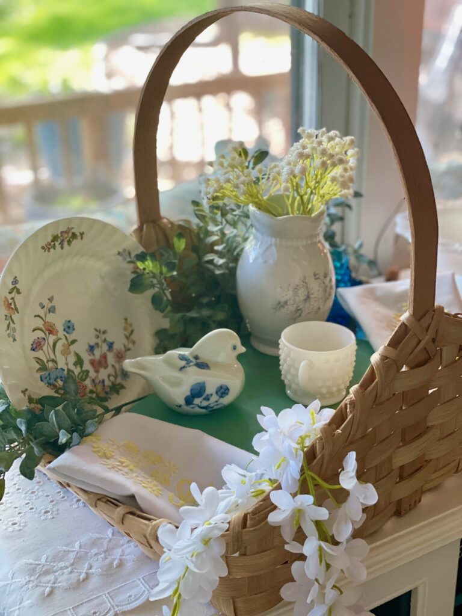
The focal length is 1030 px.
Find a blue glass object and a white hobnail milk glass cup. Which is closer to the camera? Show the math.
Blue glass object: at (339, 283), depth ≈ 114.7 cm
White hobnail milk glass cup: at (316, 361), depth ≈ 94.3 cm
Depths: 94.3 < 114.7
Closer: white hobnail milk glass cup
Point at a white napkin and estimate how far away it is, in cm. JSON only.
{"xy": [148, 462], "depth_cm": 89.5}
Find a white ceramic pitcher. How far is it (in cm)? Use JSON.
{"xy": [283, 275], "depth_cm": 100.9}
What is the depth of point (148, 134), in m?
1.035
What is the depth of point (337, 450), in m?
0.788
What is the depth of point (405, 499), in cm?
87.1
